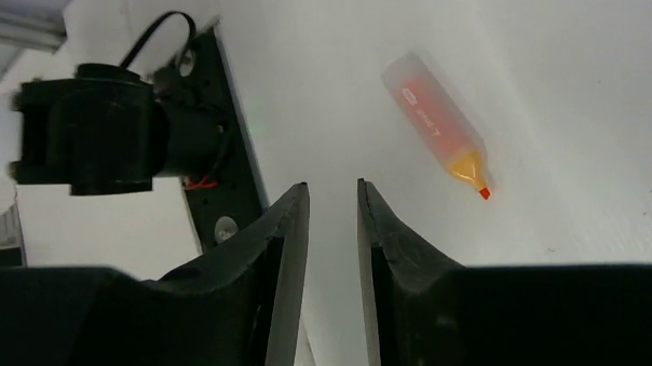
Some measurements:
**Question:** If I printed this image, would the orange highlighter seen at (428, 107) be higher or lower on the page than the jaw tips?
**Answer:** higher

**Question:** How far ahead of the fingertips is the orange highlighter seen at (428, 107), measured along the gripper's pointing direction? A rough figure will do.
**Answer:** ~4 in

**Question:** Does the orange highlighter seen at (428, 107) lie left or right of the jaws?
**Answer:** right

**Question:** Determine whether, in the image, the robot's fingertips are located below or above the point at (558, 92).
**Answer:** below

